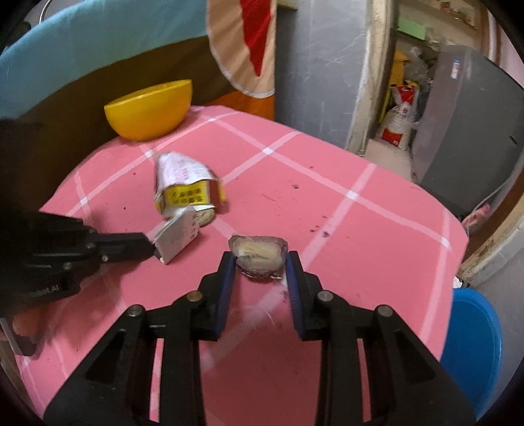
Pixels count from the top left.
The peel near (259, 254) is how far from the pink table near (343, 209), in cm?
About 9.5 cm.
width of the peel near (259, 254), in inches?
About 1.2 in.
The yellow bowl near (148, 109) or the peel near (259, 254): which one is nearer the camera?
The peel.
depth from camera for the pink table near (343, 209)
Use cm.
About 16.6 cm.
